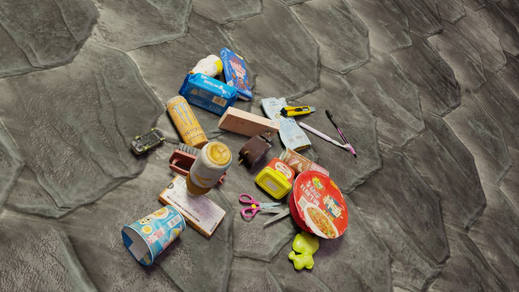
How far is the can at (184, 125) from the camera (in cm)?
97.9
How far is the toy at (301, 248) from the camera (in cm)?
97.0
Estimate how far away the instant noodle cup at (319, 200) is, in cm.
100.6
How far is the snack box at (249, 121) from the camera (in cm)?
105.0
